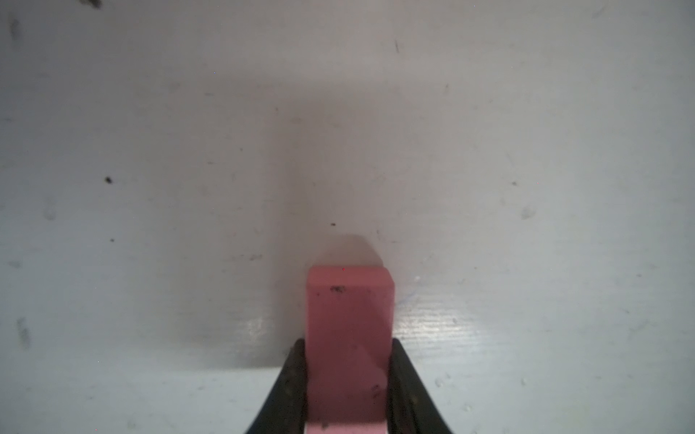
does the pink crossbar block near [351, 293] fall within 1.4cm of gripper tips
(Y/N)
N

